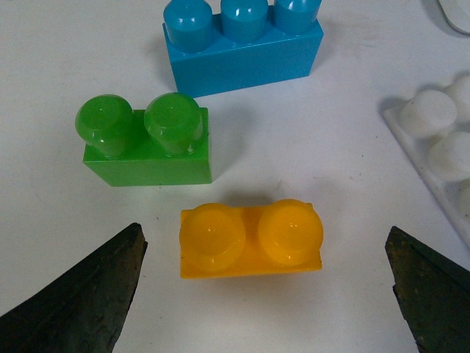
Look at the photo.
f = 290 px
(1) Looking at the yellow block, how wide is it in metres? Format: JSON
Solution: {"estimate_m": 0.030}
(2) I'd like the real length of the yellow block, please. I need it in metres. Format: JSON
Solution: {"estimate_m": 0.057}
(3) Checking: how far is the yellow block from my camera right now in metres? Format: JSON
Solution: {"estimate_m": 0.115}
